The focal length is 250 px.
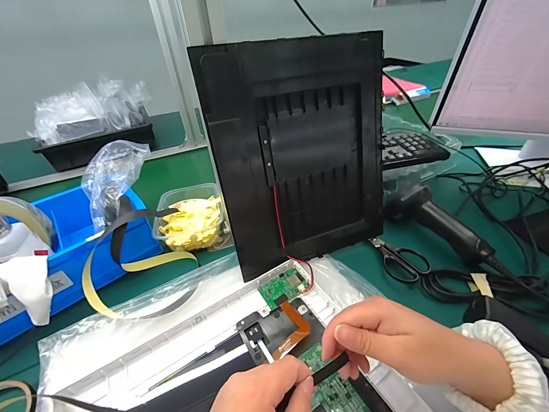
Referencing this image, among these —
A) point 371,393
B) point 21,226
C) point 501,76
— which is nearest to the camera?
point 371,393

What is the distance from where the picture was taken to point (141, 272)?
39.0 centimetres

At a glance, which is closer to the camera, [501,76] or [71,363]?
[71,363]

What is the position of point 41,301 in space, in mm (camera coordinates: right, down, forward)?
(-274, 112, 293)

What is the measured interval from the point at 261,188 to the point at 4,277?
0.312 metres

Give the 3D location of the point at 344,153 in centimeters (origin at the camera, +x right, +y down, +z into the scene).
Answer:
(9.9, -7.4, 35.0)

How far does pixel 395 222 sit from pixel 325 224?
16.0 centimetres

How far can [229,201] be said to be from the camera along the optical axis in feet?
1.027

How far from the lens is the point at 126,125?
708mm

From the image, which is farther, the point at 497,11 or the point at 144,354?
the point at 497,11

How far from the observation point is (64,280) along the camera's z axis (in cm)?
34.1

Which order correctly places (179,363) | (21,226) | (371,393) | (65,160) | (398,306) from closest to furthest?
(398,306), (371,393), (179,363), (21,226), (65,160)

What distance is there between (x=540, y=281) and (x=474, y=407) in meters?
0.261

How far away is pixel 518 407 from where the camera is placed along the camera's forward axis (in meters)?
0.174

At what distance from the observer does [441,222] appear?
399 millimetres

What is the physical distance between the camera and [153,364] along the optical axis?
11.22 inches

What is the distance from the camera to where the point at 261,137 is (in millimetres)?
301

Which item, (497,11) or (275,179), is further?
(497,11)

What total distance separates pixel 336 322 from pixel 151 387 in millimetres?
216

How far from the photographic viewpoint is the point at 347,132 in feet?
1.126

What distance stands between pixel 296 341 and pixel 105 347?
0.224 metres

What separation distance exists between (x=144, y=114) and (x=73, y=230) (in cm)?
50.5

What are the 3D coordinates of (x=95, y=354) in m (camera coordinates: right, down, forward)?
(-0.207, 0.171, 0.288)
